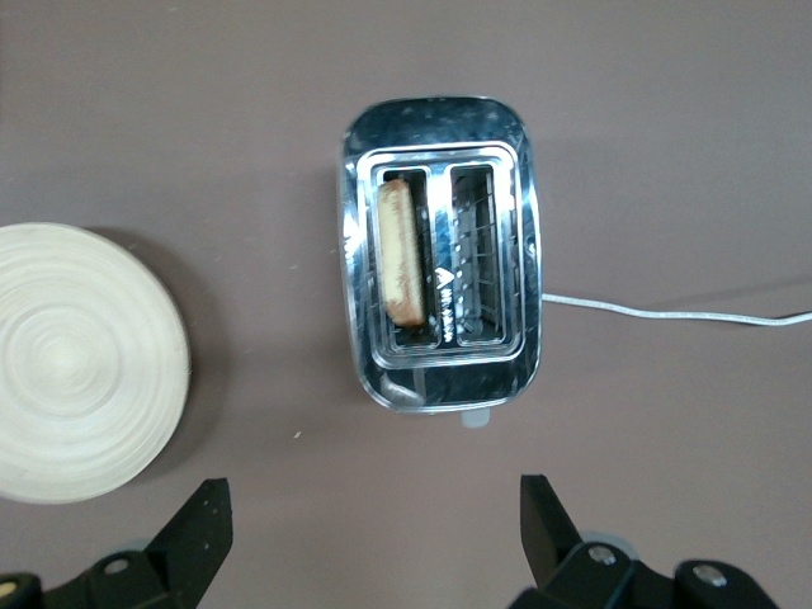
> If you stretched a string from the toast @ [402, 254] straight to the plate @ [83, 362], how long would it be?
Approximately 41.9cm.
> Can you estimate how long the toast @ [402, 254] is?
Approximately 11.2cm.
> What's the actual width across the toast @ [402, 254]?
Approximately 3.1cm.
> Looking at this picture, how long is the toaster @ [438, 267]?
Approximately 24.2cm.
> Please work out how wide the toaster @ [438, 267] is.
Approximately 15.5cm.
